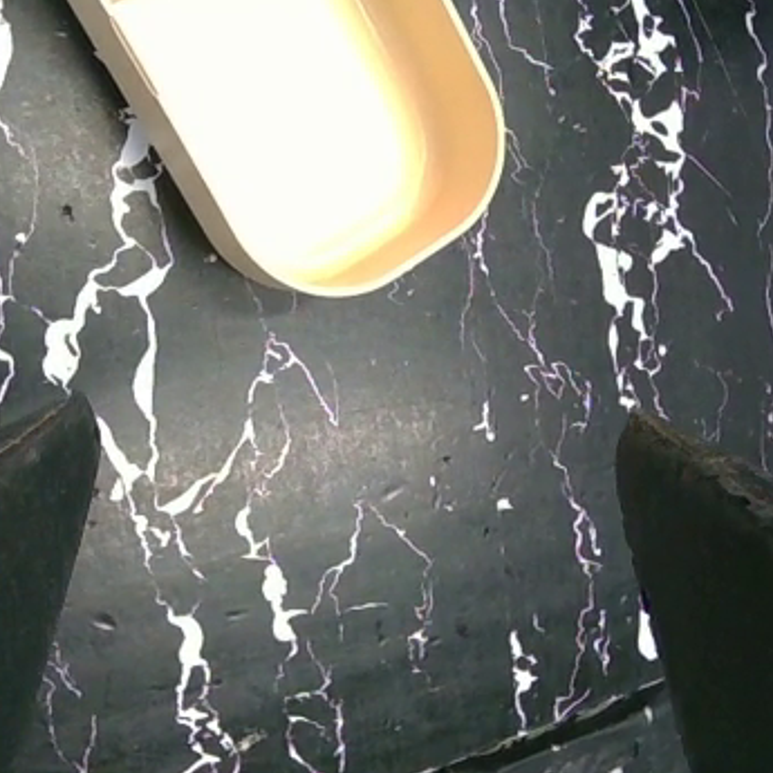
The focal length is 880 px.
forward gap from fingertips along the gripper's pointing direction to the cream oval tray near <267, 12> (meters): 0.187
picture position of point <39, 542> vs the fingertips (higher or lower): lower
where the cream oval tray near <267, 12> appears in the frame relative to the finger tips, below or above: above
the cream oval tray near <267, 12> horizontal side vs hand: left
